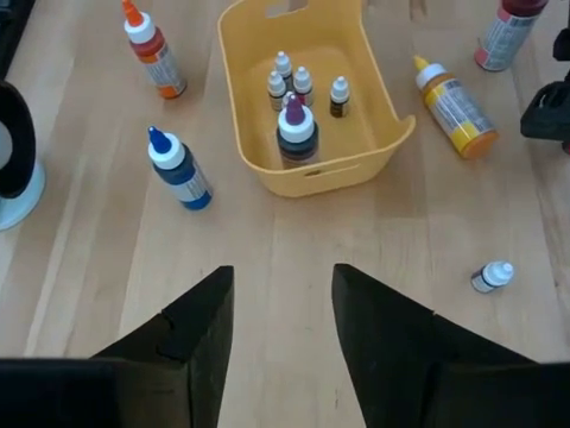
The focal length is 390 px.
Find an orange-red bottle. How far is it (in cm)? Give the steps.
Pixel: (149, 45)
Edges: (137, 54), (165, 40)
Span in the image = √((165 - 137)² + (54 - 40)²) = 31 px
Real span ≈ 3.3 cm
Depth = focal length · real span / span in the image = 390 · 3.3 / 31 = 41.5 cm
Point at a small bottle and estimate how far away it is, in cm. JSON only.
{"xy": [463, 120], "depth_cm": 34.7}
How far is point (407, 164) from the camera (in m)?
0.37
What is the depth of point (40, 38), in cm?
53.8
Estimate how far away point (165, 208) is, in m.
0.40
